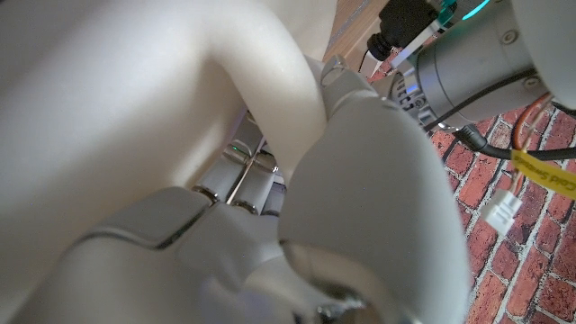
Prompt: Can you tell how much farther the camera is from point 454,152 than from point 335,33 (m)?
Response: 0.237

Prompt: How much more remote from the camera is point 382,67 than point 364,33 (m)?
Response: 0.181

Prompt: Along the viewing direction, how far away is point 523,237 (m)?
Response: 0.529

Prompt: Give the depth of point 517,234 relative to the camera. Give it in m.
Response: 0.530

